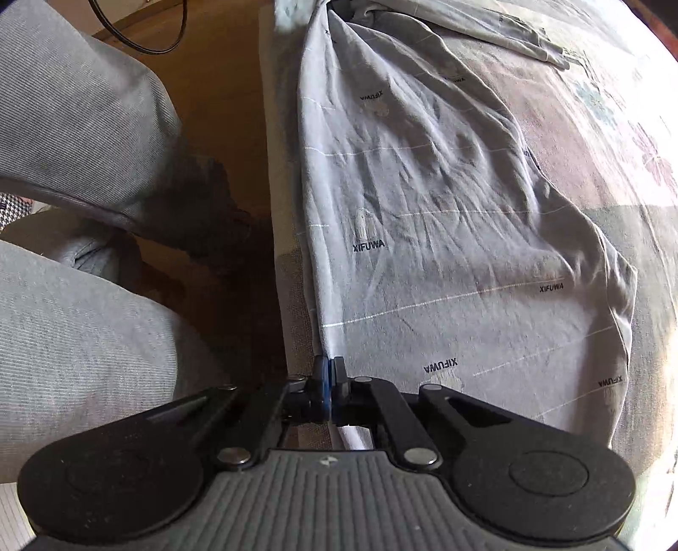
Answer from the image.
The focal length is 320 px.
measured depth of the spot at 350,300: 178 millimeters.
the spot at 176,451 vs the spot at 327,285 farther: The spot at 327,285.
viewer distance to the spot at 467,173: 188 millimeters.
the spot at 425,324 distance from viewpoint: 172 millimeters.
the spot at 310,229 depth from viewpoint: 186 millimeters.
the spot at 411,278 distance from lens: 178 millimeters.
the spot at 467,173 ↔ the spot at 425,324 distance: 107 millimeters.
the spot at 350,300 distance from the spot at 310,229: 48 millimeters.
